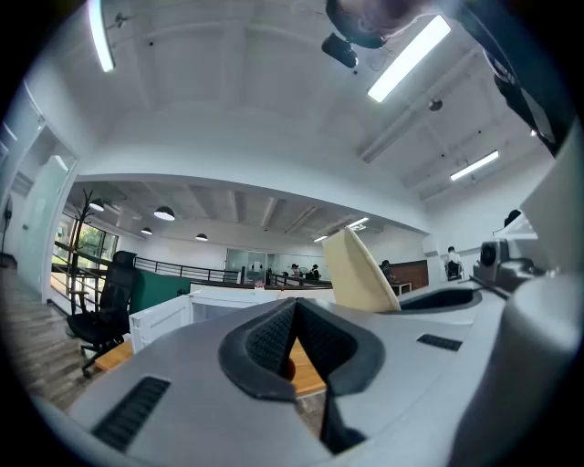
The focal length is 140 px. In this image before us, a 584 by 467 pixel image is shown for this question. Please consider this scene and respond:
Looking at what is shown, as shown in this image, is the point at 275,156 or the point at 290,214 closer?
the point at 275,156

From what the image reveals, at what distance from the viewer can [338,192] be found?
199.5 centimetres

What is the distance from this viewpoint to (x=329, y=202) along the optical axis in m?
1.883

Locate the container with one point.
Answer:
(357, 271)

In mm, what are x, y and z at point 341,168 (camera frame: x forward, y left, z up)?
(2205, -866, 1131)

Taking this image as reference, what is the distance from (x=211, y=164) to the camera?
1.468 meters

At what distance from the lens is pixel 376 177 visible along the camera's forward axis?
2494 millimetres

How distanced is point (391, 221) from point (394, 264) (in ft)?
9.220

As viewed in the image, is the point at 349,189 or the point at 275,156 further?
the point at 349,189

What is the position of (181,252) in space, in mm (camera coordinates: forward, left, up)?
(4665, 4486, -787)

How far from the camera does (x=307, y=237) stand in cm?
602.7

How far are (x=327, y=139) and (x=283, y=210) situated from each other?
9.483 ft

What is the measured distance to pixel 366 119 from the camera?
1867 mm

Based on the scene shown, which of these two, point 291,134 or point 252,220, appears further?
point 252,220

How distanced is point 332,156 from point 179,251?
20.284 ft

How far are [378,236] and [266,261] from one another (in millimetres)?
4540

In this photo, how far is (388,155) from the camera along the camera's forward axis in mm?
2388

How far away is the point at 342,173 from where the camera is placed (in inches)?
85.45
